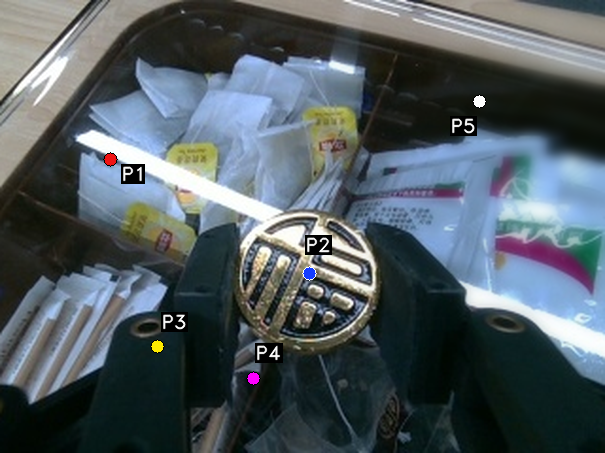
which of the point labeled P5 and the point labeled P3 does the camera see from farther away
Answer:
The farther one is the point labeled P5.
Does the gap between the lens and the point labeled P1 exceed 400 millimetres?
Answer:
no
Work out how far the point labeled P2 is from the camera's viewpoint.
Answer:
About 88 millimetres from the camera.
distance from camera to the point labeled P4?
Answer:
It's roughly 136 millimetres from the lens.
